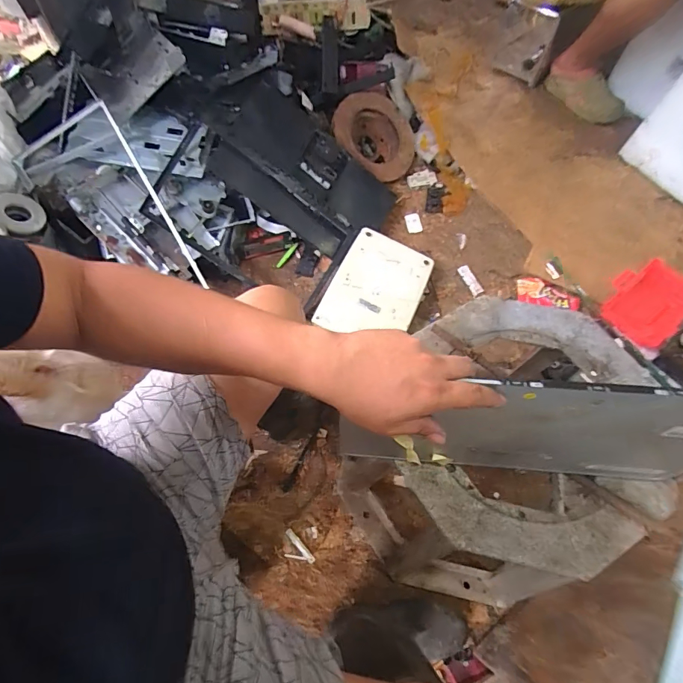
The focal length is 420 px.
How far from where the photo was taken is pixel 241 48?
3.835ft

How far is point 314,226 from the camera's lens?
110.4cm

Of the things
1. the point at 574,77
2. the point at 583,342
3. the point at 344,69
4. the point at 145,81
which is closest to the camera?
the point at 583,342

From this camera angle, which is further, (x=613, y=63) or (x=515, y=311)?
(x=613, y=63)

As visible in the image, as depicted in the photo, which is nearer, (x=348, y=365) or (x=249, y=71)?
(x=348, y=365)

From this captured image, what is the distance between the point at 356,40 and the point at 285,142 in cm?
50.5

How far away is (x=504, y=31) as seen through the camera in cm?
146.5

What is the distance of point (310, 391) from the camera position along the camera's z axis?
0.314m

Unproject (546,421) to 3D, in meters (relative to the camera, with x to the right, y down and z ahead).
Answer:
(0.204, 0.082, 0.418)

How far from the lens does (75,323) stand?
31.0 cm

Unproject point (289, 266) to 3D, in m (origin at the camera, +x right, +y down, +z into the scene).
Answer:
(-0.143, -0.196, 1.147)

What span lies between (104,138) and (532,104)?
1241mm

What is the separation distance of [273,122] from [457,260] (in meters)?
0.586

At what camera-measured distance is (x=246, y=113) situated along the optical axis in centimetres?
105.5

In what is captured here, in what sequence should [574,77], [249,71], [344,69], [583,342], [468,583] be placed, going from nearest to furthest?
[583,342] < [468,583] < [249,71] < [344,69] < [574,77]

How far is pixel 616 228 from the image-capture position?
1.182 metres

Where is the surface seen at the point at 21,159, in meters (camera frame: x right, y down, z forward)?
(-0.714, -0.399, 0.948)

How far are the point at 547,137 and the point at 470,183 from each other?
30.5cm

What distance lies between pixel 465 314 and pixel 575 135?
39.75 inches

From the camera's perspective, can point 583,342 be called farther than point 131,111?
No

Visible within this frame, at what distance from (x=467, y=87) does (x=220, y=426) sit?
4.559 ft

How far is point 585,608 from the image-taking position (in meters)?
0.716

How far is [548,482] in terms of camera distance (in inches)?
35.05
